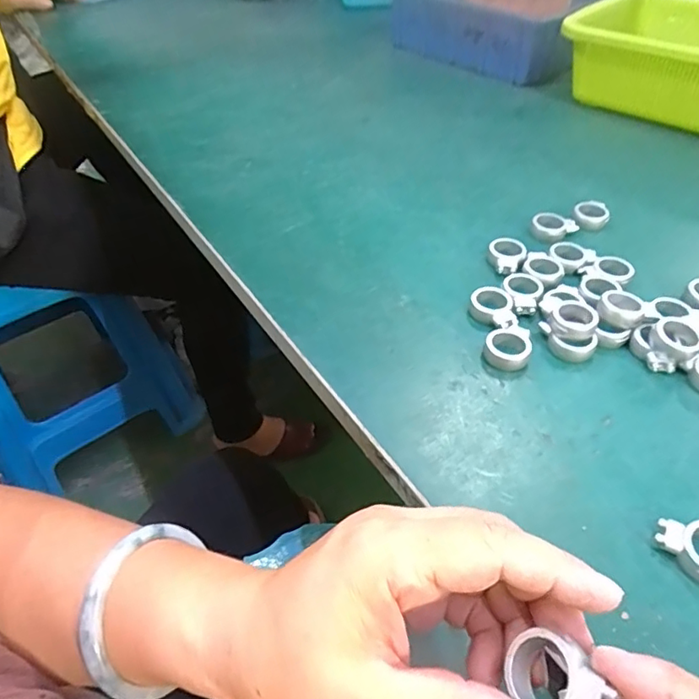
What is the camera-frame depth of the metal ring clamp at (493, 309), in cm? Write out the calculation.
Opposite edges: (468, 306), (513, 306)
Real span across the view ≈ 2.8 cm
Span in the image = 513 - 468 = 45 px
Focal length ≈ 540 px
Distance from the camera = focal length * real span / span in the image = 540 * 2.8 / 45 = 33.6 cm
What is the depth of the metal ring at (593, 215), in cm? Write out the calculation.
Opposite edges: (572, 215), (610, 215)
Real span across the view ≈ 2.9 cm
Span in the image = 610 - 572 = 38 px
Distance from the camera = focal length * real span / span in the image = 540 * 2.9 / 38 = 41.2 cm
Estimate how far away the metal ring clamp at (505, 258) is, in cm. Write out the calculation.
Opposite edges: (487, 256), (527, 256)
Real span across the view ≈ 2.8 cm
Span in the image = 527 - 487 = 40 px
Distance from the camera = focal length * real span / span in the image = 540 * 2.8 / 40 = 37.8 cm
